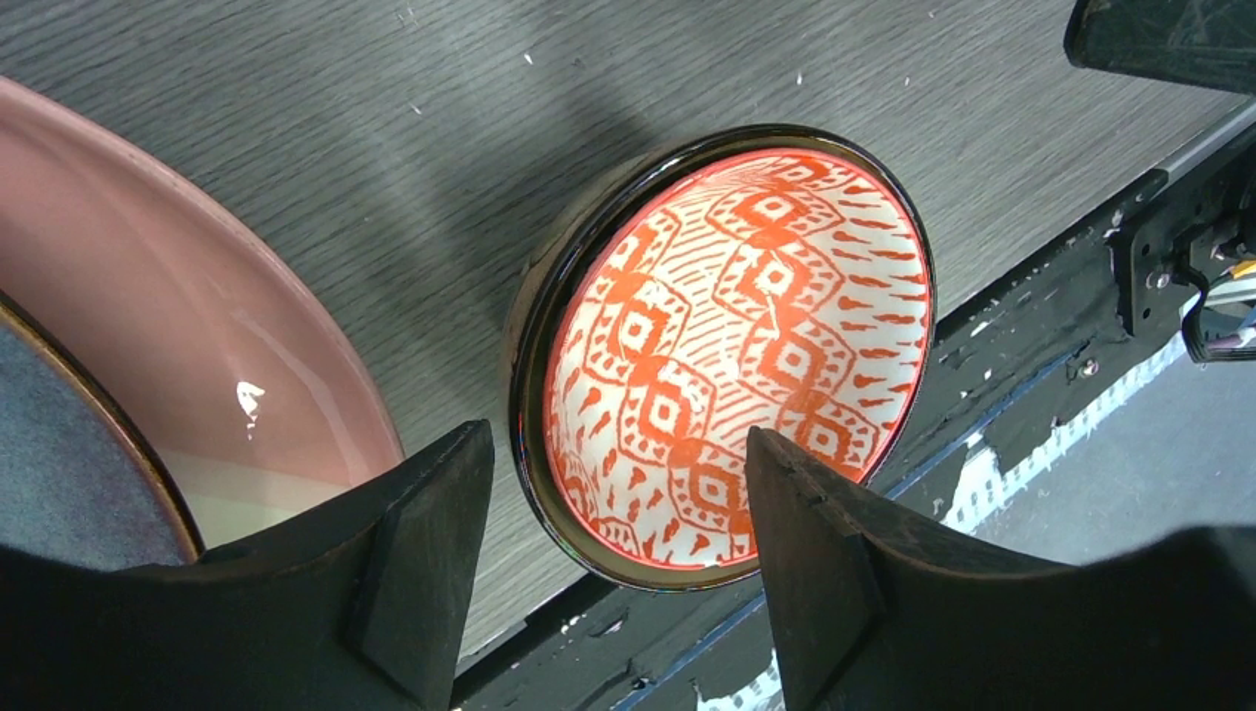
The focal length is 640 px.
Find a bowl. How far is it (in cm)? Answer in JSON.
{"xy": [741, 348], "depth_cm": 21.7}
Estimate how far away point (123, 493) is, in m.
0.106
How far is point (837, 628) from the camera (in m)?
0.084
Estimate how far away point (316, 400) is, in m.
0.135
